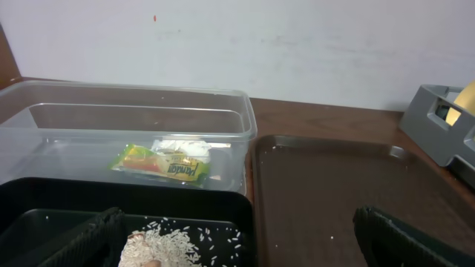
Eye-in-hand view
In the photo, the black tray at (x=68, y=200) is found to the left of the gripper.
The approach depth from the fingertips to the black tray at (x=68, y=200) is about 6 in.
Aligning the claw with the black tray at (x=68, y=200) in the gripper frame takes 8 in left and 5 in down.
